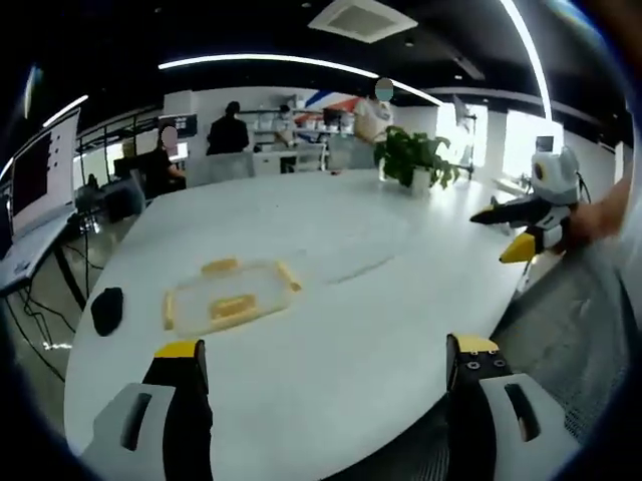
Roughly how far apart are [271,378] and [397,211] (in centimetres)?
57.3

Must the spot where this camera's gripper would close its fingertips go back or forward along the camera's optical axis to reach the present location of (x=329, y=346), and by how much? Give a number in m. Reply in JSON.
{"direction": "forward", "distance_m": 0.090}

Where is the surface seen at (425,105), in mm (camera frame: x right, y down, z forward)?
(2930, -3984, 4846)

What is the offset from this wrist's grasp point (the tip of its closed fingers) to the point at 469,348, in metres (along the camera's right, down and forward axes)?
(0.073, 0.002, -0.047)

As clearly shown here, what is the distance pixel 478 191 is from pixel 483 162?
450.5 centimetres

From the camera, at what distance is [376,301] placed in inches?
11.04

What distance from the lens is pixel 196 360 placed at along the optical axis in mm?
73

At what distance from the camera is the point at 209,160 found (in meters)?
1.069

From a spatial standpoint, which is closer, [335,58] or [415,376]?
[415,376]

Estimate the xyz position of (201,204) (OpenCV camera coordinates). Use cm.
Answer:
(-45.3, -13.1, 67.1)

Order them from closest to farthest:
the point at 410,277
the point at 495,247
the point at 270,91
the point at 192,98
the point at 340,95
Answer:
the point at 410,277 → the point at 495,247 → the point at 192,98 → the point at 270,91 → the point at 340,95

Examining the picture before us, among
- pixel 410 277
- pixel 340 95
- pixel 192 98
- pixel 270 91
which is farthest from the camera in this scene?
pixel 340 95

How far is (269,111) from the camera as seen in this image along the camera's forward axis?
4447mm

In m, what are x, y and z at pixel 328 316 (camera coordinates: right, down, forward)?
(0.003, 0.094, 0.255)

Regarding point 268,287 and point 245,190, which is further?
point 245,190

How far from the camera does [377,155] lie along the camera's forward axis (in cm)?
80.2

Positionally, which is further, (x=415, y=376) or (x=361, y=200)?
(x=361, y=200)

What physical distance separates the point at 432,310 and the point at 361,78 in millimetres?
6031

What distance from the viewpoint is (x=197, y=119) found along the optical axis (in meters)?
2.323

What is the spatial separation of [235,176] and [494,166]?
562.9cm

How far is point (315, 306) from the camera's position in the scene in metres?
0.270

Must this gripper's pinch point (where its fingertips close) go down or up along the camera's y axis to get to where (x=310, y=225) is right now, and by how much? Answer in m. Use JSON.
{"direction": "up", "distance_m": 0.086}

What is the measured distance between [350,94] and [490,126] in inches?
155.50

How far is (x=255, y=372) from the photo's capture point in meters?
0.177

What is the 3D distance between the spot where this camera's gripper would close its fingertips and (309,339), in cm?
11.6

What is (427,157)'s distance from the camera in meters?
0.717

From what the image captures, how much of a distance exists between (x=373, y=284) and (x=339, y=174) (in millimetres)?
1000
